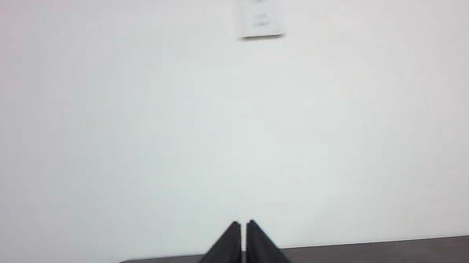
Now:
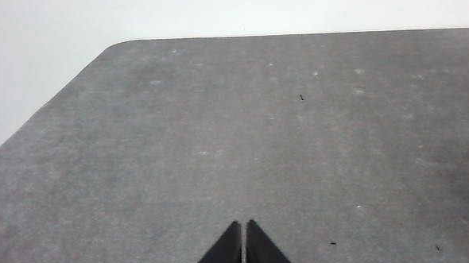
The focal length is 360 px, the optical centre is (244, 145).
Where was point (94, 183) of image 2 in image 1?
out of view
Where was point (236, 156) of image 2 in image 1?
out of view
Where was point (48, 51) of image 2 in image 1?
out of view
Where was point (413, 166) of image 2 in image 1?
out of view
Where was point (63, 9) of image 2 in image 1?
[60, 241]
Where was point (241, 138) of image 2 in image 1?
out of view
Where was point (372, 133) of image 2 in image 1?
out of view
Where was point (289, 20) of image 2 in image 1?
hidden
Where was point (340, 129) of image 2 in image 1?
out of view
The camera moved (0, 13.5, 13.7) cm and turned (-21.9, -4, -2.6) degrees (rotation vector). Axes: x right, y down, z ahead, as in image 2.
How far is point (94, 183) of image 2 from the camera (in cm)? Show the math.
Match in image 1: out of view, so can't triangulate
Depth ≈ 33.8 cm
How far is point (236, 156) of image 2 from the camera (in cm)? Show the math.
Match in image 1: out of view, so can't triangulate
Depth ≈ 36.4 cm
